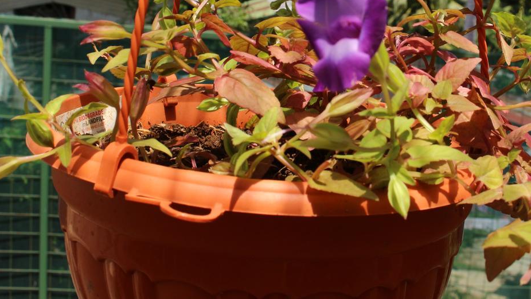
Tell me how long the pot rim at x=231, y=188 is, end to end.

8.1 in

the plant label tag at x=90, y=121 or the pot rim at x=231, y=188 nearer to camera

the pot rim

